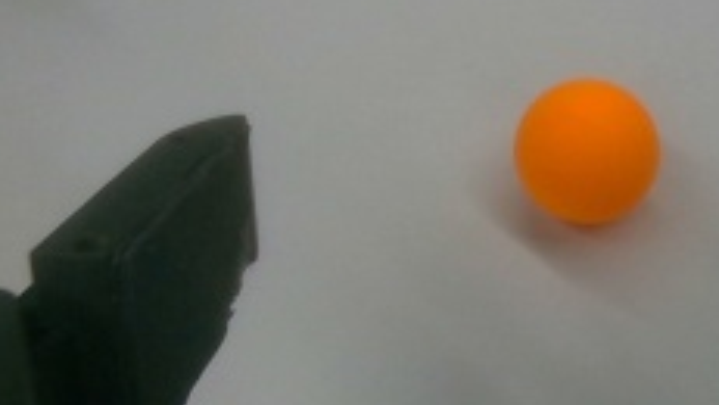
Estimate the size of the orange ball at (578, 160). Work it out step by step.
Real span ≈ 3.9 cm
Edges: (536, 203), (637, 101)
Span in pixels = √((637 - 536)² + (203 - 101)²) = 144 px
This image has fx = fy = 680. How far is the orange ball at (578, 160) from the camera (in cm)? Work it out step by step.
Distance from the camera = focal length · real span / span in pixels = 680 · 3.9 / 144 = 18.4 cm
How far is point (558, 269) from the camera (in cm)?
19.3
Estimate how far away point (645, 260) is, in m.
0.195
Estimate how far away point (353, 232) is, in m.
0.201
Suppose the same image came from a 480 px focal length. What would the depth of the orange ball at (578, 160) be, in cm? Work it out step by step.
Distance from the camera = focal length · real span / span in pixels = 480 · 3.9 / 144 = 13.0 cm
